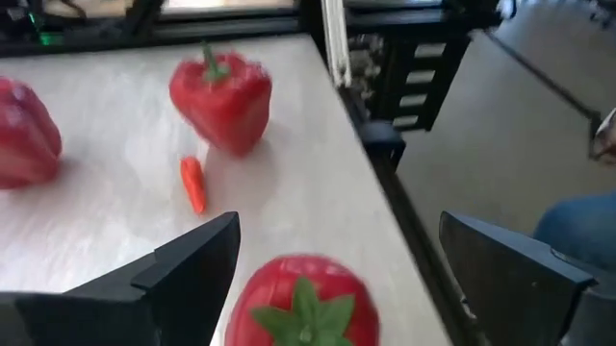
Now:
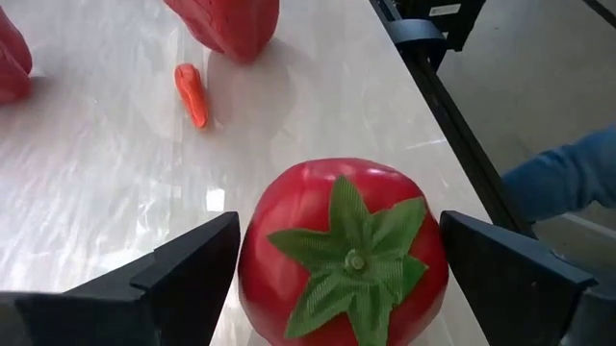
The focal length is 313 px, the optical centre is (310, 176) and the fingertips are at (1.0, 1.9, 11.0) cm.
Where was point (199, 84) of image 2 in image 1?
[200, 174]
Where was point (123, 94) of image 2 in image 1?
[136, 177]
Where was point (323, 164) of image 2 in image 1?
[295, 261]
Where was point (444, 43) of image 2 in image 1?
[402, 143]
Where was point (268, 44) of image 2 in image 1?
[258, 141]
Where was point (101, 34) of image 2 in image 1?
[122, 125]
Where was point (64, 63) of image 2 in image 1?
[87, 149]
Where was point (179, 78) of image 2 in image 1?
[184, 169]
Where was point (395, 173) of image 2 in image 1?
[341, 274]
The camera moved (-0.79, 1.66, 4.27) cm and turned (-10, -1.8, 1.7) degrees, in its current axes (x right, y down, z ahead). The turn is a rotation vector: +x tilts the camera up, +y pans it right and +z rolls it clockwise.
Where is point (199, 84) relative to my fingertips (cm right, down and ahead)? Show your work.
Match in image 1: (200, 174)
Lens distortion: small
With the camera's turn undone = (200, 174) rotated by (10, 1.8, -1.7) degrees = (209, 122)
Disparity in y = 122 - 84 = 38 px
Pixels from centre = 122 - 176 = -54 px
Depth = (focal length · move down - pixels from centre · move ahead) / disparity = (313 · 1.66 - (-54) · 4.27) / 38 = (519.58 - (-230.58)) / 38 = 750.16 / 38 = 19.7 cm
Right of the camera = (x - centre x) · depth / focal length = (199 - 310) · 19.7 / 313 = -7.0 cm
Down from the camera = (y - centre y) · depth / focal length = (84 - 176) · 19.7 / 313 = -5.8 cm
Offset = (right, down, depth) - fingertips = (-7.0, -5.8, 19.7) - (1.0, 1.9, 11.0) = (-8.0, -7.7, 8.7) cm
If I closed now, would that point be between the fingertips? no
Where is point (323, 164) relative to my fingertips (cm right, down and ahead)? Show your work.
Match in image 1: (295, 261)
Lens distortion: small
With the camera's turn undone = (295, 261) rotated by (10, 1.8, -1.7) degrees = (307, 205)
Disparity in y = 205 - 164 = 41 px
Pixels from centre = 205 - 176 = 29 px
Depth = (focal length · move down - pixels from centre · move ahead) / disparity = (313 · 1.66 - 29 · 4.27) / 41 = (519.58 - 123.83) / 41 = 395.75 / 41 = 9.7 cm
Right of the camera = (x - centre x) · depth / focal length = (323 - 310) · 9.7 / 313 = 0.4 cm
Down from the camera = (y - centre y) · depth / focal length = (164 - 176) · 9.7 / 313 = -0.4 cm
Offset = (right, down, depth) - fingertips = (0.4, -0.4, 9.7) - (1.0, 1.9, 11.0) = (-0.6, -2.3, -1.3) cm
If I closed now, would that point be between the fingertips? no
